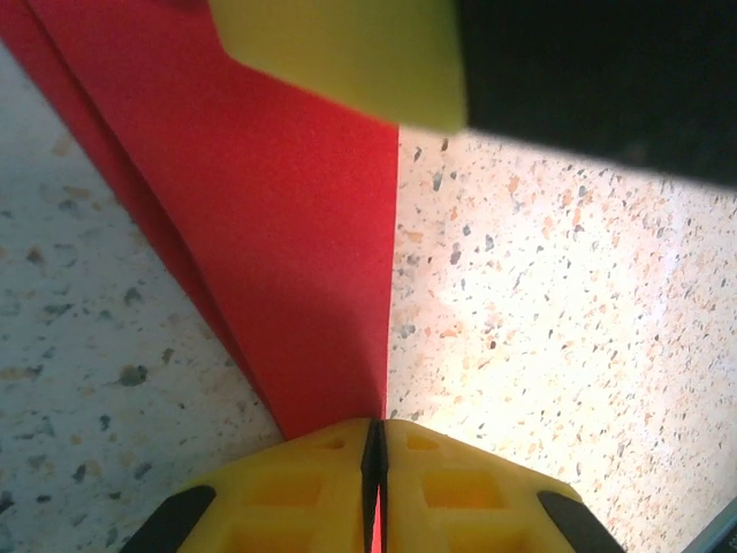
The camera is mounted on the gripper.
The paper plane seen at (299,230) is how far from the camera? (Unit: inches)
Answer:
2.9 inches, roughly.
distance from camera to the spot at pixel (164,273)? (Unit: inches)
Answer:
Depth: 2.5 inches.
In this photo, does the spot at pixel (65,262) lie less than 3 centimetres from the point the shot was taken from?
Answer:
No
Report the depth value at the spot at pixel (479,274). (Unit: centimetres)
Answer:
Roughly 9.9 centimetres.
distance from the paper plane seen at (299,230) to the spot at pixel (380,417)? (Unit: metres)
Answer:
Straight line: 0.043 metres.
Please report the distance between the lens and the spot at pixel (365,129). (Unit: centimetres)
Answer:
Its depth is about 7.5 centimetres.
